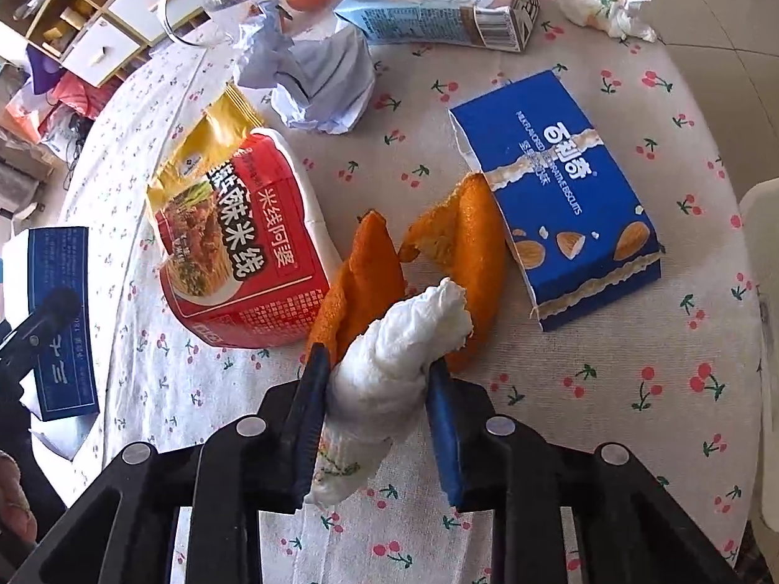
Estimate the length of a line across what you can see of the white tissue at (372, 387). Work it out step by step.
True span ≈ 2.8 cm
Opposite edges: (336, 366), (418, 414)
Span in pixels = √((418 − 336)² + (414 − 366)²) = 95 px
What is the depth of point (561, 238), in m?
0.131
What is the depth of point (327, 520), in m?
0.153
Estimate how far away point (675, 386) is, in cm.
11.4
